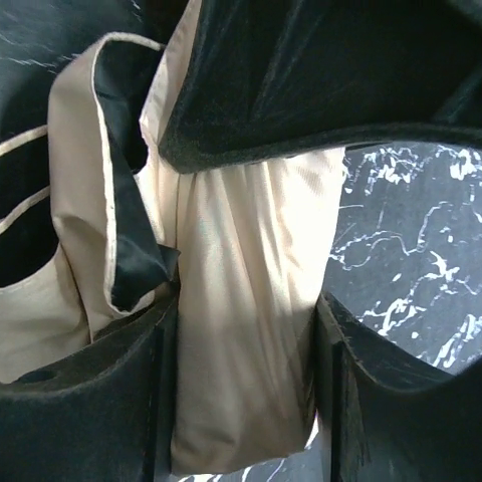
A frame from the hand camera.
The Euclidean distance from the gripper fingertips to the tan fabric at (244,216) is 3.7 centimetres.
